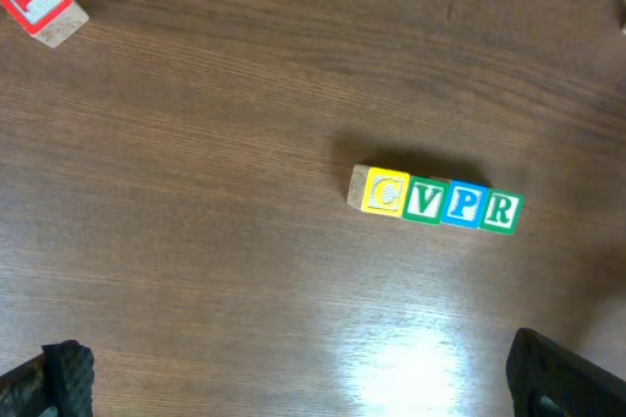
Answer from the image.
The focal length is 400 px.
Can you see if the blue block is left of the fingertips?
no
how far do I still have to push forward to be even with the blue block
183mm
